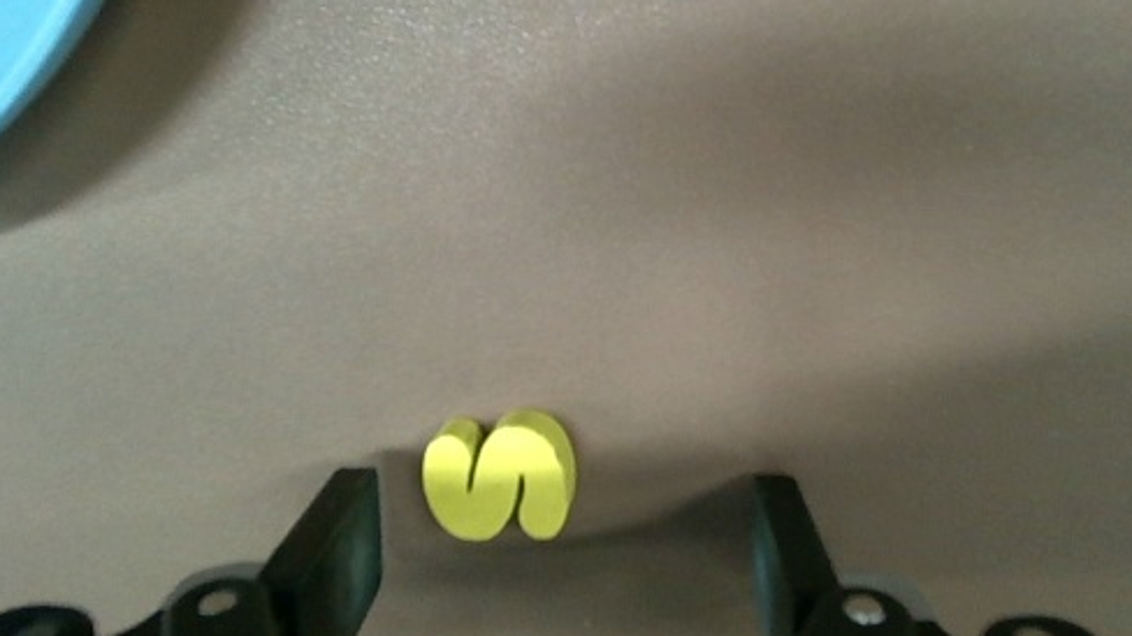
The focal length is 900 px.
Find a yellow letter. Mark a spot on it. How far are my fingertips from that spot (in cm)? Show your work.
Where the fingertips would meet: at (568, 514), depth ≈ 16.4 cm
Yellow letter: at (474, 479), depth ≈ 14.7 cm
Ahead = object depth - fingertip depth = 14.7 - 16.4 = -1.7 cm
Right of the fingertips ≈ -1.4 cm
Down from the fingertips ≈ -1.2 cm
Distance = √(ahead² + right² + down²) = √((-1.7)² + (-1.4)² + (-1.2)²) = 2.5 cm
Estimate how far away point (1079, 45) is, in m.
0.14
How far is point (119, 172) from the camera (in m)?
0.16
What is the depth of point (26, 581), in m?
0.17
